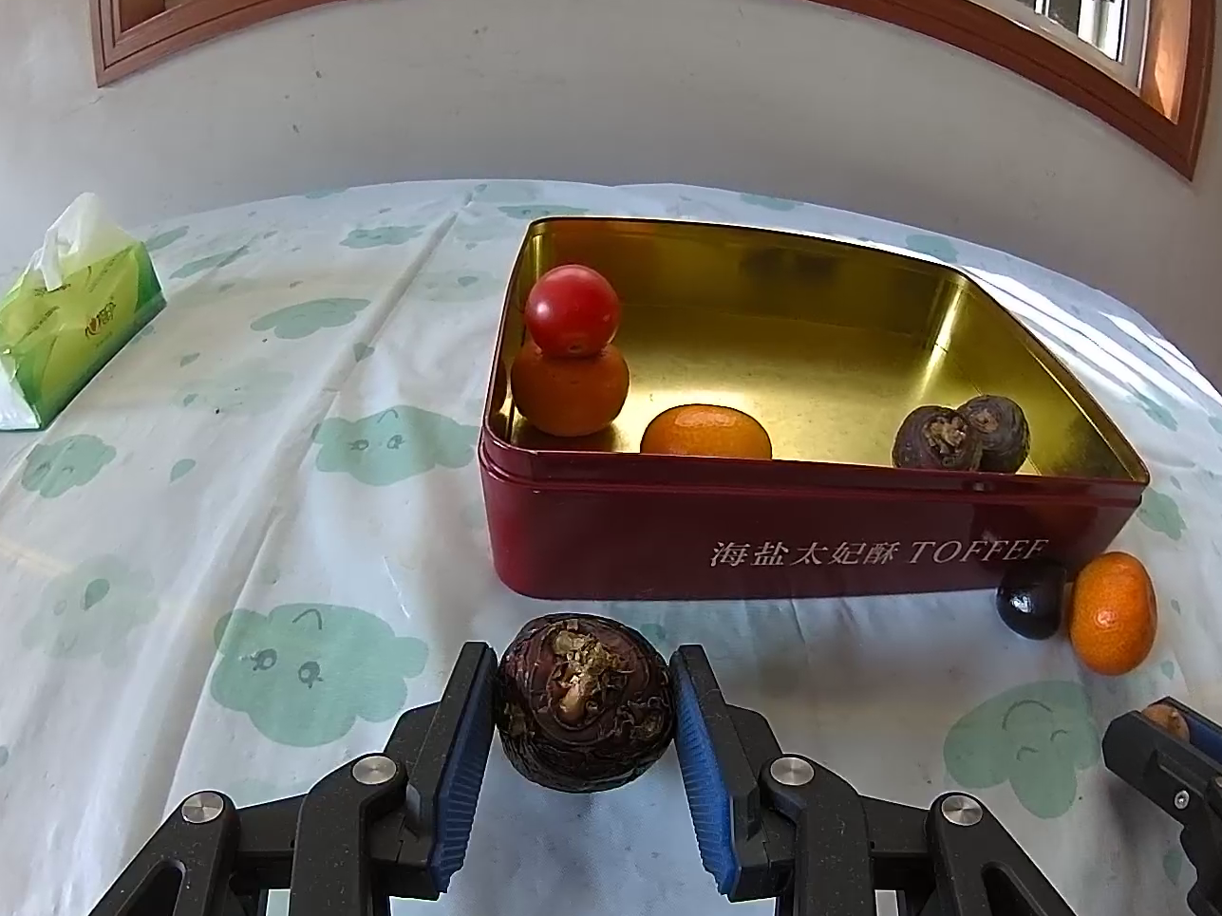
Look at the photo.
3D distance between the green tissue pack at (110, 294) and the dark wrinkled round fruit at (585, 715): 36.0 cm
the red tomato width across: 3.0 cm
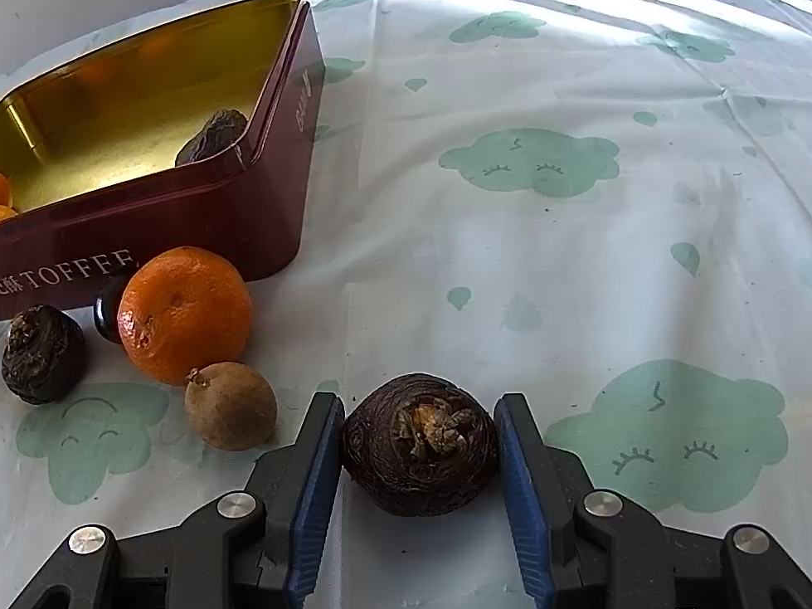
3D distance between the dark brown wrinkled fruit at (419, 441) and the small dark wrinkled fruit at (46, 359): 13.3 cm
the dark brown wrinkled fruit at (419, 441) width across: 3.3 cm
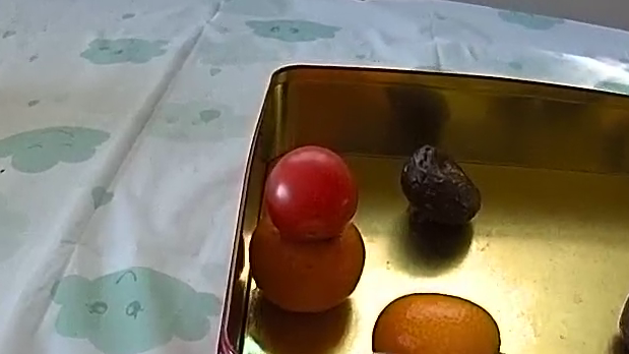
3D distance between the red tomato at (308, 186) and the orange fruit at (443, 333): 6.2 cm
